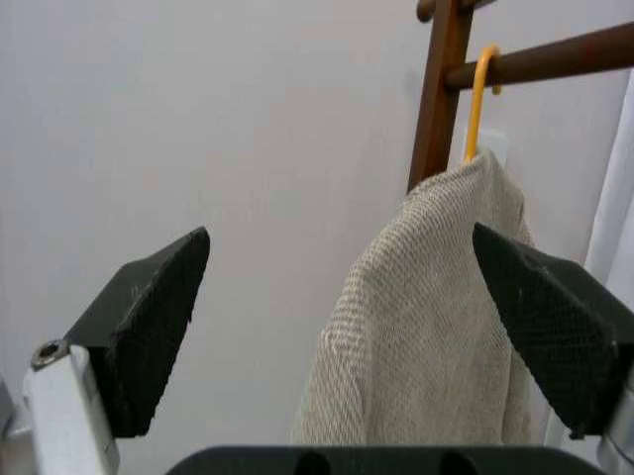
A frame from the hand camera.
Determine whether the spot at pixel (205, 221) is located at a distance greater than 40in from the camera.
No.
